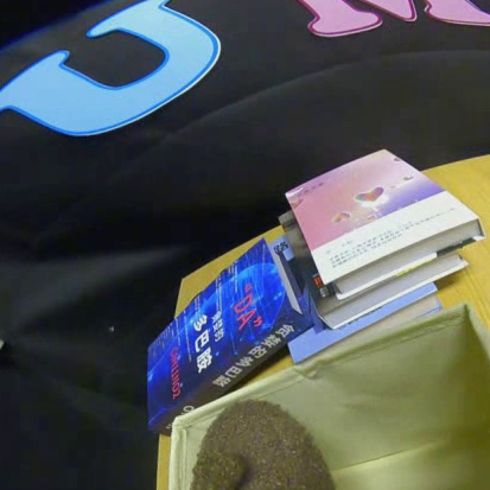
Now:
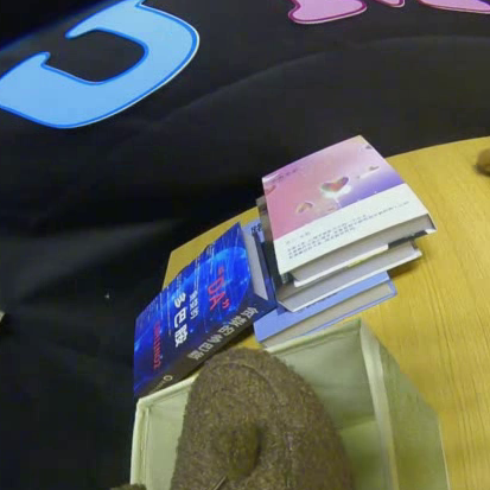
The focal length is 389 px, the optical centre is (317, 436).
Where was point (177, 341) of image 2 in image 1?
[200, 366]
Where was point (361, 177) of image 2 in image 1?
[396, 187]
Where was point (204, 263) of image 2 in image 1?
[227, 283]
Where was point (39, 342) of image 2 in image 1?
[40, 374]
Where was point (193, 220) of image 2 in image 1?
[204, 247]
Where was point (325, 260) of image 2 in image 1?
[372, 269]
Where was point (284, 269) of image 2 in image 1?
[327, 280]
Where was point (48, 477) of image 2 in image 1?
out of view
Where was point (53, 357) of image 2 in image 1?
[55, 391]
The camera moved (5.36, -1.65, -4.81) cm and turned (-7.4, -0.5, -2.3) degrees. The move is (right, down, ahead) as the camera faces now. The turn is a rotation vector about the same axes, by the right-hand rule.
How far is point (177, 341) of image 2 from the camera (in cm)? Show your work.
In image 1: (200, 366)
Lens distortion: too large to triangulate
Estimated depth: about 48.0 cm
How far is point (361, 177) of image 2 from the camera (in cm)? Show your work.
In image 1: (396, 187)
Lens distortion: too large to triangulate
Estimated depth: about 34.0 cm
